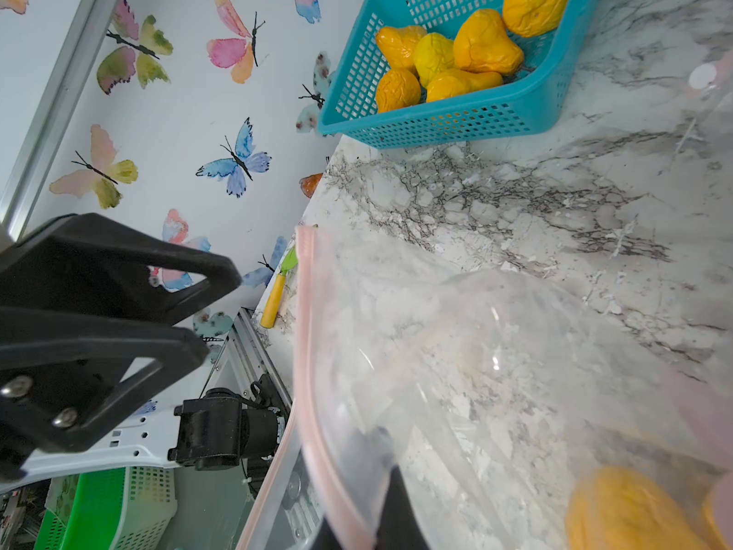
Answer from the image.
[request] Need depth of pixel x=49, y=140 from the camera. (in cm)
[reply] 40.4 cm
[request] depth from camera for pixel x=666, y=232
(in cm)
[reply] 24.8 cm
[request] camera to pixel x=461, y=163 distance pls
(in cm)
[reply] 40.2 cm
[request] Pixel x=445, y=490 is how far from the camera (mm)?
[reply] 299 mm
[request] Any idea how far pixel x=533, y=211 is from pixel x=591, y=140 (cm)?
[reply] 7.8 cm
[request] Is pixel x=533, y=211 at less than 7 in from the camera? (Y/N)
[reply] N
